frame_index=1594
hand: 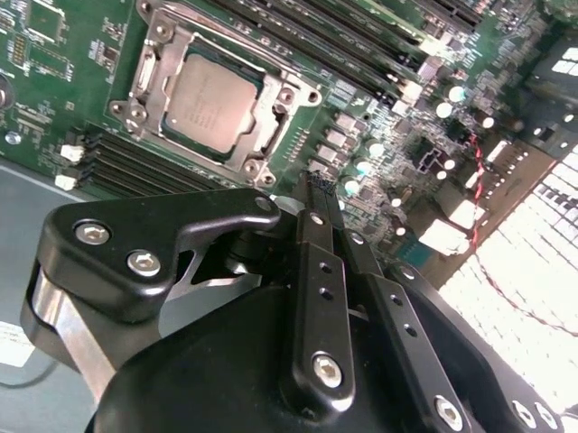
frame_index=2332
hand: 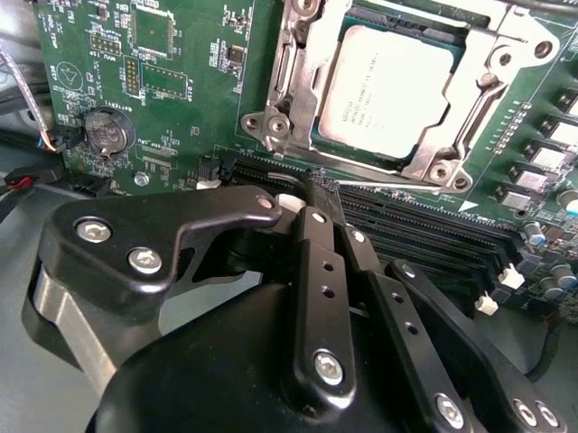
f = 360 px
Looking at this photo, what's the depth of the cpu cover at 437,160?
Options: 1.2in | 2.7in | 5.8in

5.8in

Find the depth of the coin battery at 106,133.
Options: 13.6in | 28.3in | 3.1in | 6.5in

6.5in

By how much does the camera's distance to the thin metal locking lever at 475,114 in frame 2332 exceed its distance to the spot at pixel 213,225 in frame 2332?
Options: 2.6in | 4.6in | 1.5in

1.5in

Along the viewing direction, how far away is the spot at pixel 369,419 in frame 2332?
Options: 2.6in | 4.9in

2.6in

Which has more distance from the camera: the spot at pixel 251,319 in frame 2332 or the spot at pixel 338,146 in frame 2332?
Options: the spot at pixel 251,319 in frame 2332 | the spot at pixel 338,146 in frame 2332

the spot at pixel 338,146 in frame 2332

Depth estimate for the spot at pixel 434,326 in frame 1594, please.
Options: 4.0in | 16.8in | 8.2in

4.0in

